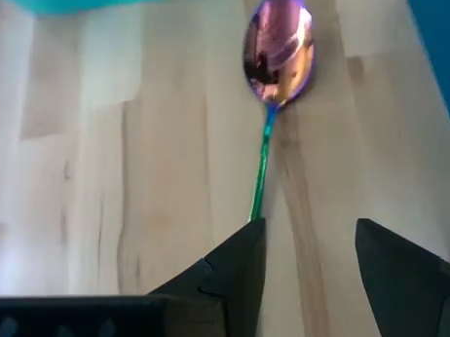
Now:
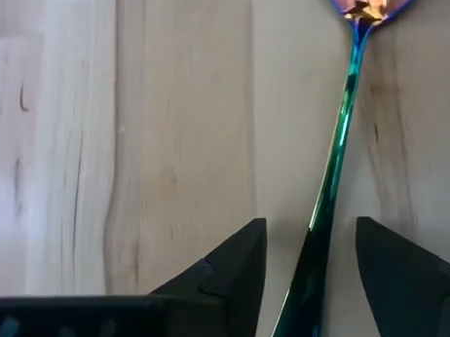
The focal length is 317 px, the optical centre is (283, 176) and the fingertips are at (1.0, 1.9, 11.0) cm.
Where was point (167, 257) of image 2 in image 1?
[157, 266]
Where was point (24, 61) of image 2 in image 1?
[68, 148]
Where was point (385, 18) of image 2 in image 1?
[287, 99]
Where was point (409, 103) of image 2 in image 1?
[307, 151]
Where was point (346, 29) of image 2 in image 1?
[265, 109]
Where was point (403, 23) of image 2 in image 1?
[300, 101]
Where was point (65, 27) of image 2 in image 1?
[92, 124]
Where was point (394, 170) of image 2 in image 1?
[300, 200]
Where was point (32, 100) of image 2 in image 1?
[73, 171]
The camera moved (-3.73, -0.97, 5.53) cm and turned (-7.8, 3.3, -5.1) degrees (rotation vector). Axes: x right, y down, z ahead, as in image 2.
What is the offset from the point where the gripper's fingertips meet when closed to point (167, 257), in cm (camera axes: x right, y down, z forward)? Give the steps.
Same point in image 1: (157, 266)
Lens distortion: small
Corrected for the turn = (157, 266) rotated by (7.8, -3.3, 5.1) degrees = (133, 210)
Disparity in y = 210 - 257 = -47 px
Pixels from centre = 210 - 176 = 34 px
Depth = (focal length * move down - pixels from centre * move ahead) / disparity = (317 * (-0.97) - 34 * 5.53) / (-47) = (-307.49 - 188.02) / (-47) = -495.51 / (-47) = 10.5 cm
Right of the camera = (x - centre x) * depth / focal length = (167 - 283) * 10.5 / 317 = -3.8 cm
Down from the camera = (y - centre y) * depth / focal length = (257 - 176) * 10.5 / 317 = 2.7 cm
From the fingertips = (right, down, depth) - fingertips = (-3.8, 2.7, 10.5) - (1.0, 1.9, 11.0) = (-4.8, 0.8, -0.5) cm
Would closing now pinch that exact spot? maybe
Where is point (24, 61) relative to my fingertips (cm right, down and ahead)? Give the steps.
Same point in image 1: (68, 148)
Lens distortion: small
Corrected for the turn = (68, 148) rotated by (7.8, -3.3, 5.1) degrees = (40, 80)
Disparity in y = 80 - 61 = 19 px
Pixels from centre = 80 - 176 = -96 px
Depth = (focal length * move down - pixels from centre * move ahead) / disparity = (317 * (-0.97) - (-96) * 5.53) / 19 = (-307.49 - (-530.88)) / 19 = 223.39 / 19 = 11.8 cm
Right of the camera ~ -9.8 cm
Down from the camera ~ -4.3 cm
From the fingertips = (right, down, depth) - fingertips = (-9.8, -4.3, 11.8) - (1.0, 1.9, 11.0) = (-10.8, -6.2, 0.8) cm
Would closing now pinch that exact spot? no
